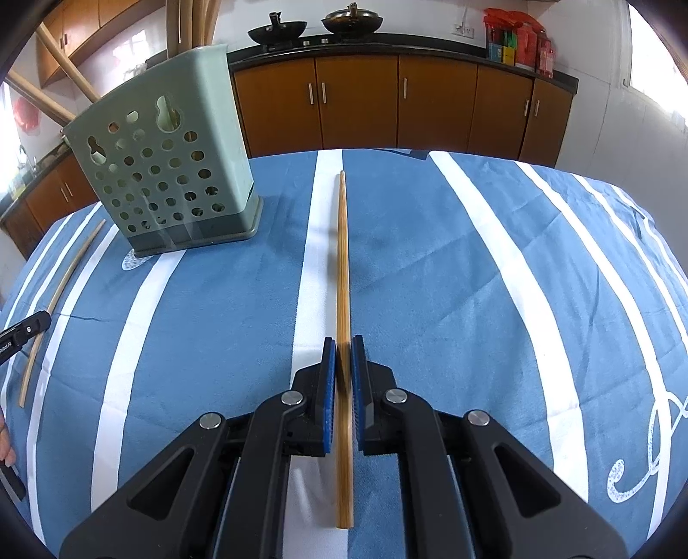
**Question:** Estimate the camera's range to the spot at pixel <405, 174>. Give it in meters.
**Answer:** The depth is 0.242 m.

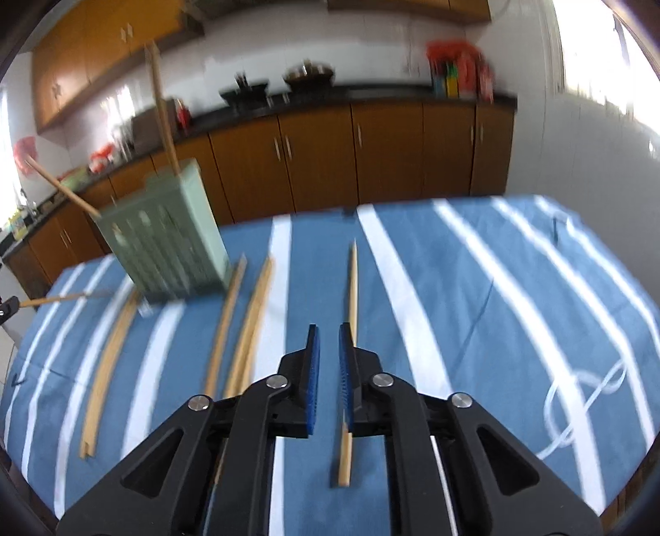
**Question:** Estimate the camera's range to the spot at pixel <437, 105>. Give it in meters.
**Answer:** The depth is 1.131 m.

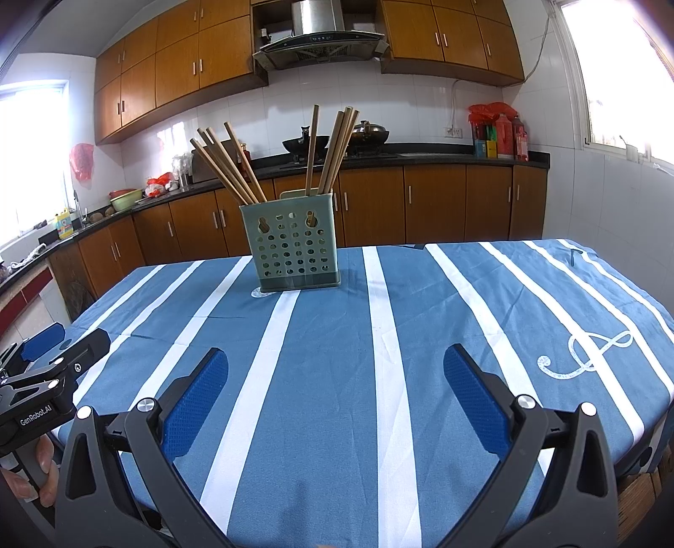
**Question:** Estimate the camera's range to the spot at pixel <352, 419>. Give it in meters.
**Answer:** The depth is 0.192 m.

